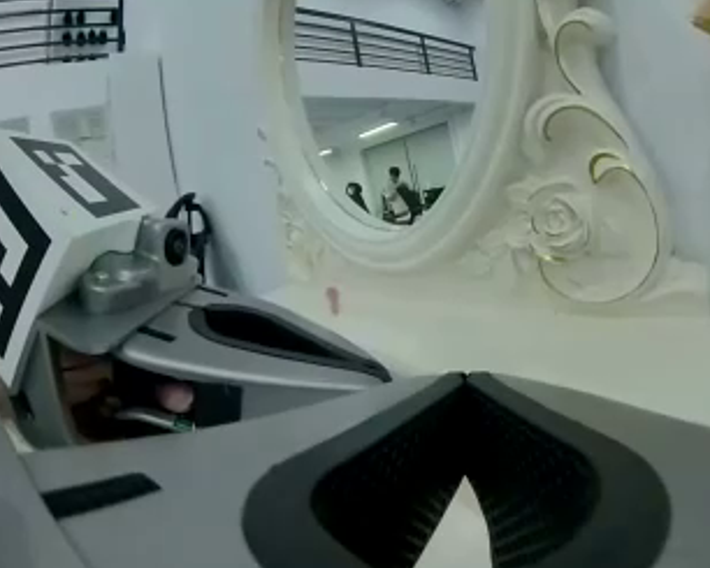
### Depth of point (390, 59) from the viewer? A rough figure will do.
roughly 419 mm

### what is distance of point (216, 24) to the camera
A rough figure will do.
roughly 855 mm

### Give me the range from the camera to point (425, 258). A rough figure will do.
roughly 408 mm

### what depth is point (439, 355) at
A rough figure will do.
roughly 322 mm

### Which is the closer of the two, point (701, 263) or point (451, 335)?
point (701, 263)

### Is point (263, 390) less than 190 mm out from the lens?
yes

